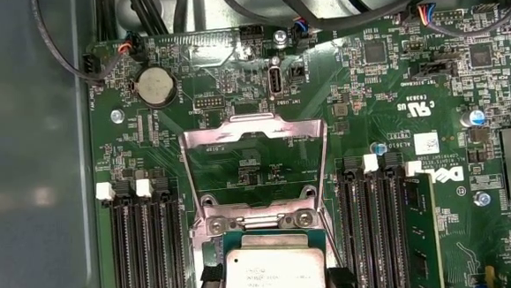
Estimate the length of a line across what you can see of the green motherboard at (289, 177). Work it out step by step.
True size ≈ 22.6 cm
Edge pixels: (94, 177), (505, 177)
Size in pixels = 505 - 94 = 411 px
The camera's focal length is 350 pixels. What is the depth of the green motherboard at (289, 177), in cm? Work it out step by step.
Depth = focal length · true size / size in pixels = 350 · 22.6 / 411 = 19.2 cm
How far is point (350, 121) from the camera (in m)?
0.19
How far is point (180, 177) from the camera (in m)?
0.19
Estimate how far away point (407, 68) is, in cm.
19.3
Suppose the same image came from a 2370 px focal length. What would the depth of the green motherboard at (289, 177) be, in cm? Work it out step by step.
Depth = focal length · true size / size in pixels = 2370 · 22.6 / 411 = 130.3 cm
